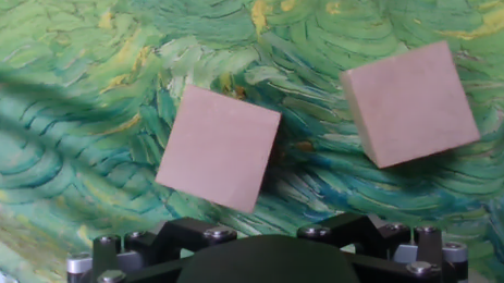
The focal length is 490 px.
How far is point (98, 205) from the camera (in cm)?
32.8
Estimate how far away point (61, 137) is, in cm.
31.3
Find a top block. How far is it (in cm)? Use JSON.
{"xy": [404, 90], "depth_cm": 26.9}
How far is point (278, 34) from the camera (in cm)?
33.0
